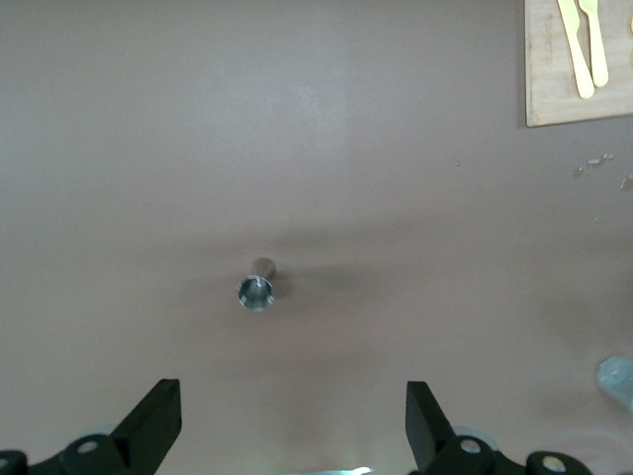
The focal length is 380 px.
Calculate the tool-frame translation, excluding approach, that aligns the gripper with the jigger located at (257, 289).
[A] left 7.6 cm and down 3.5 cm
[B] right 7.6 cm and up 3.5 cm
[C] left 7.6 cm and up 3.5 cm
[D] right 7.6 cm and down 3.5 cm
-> A
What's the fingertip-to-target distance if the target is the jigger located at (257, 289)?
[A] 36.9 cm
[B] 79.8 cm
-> A
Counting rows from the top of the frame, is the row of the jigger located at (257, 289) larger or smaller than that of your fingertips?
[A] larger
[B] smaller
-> B
